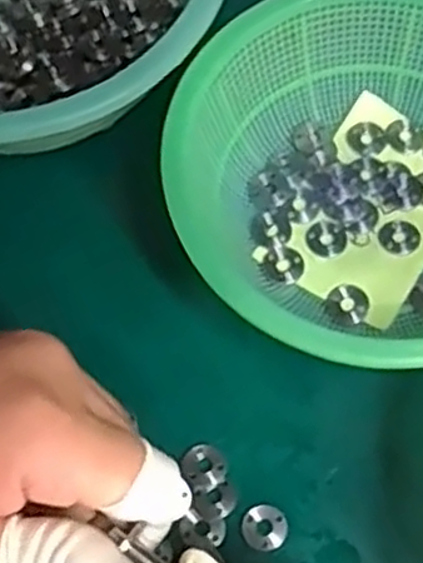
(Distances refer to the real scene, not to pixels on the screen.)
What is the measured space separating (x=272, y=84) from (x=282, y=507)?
0.178 m

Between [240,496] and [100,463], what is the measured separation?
99 mm

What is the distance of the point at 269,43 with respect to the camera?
351 mm

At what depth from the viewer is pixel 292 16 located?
1.135ft

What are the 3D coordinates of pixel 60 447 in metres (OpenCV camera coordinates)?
(-0.040, 0.044, 0.219)

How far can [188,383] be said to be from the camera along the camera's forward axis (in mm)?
332

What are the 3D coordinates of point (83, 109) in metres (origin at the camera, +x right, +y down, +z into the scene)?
(-0.046, -0.062, 0.319)

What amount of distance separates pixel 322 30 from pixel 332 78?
23mm

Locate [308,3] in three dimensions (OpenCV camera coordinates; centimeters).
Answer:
(4.0, -11.0, 34.5)

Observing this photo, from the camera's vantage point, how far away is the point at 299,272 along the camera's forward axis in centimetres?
34.7

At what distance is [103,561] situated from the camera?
0.217 m

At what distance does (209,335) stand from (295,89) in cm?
11.7

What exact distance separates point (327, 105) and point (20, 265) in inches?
5.99

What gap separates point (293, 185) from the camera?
0.365 meters

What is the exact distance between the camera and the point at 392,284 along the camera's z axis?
0.340 m

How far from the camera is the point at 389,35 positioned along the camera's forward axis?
0.360m

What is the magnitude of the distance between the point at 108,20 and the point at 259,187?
4.18 inches

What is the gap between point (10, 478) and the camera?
0.215m
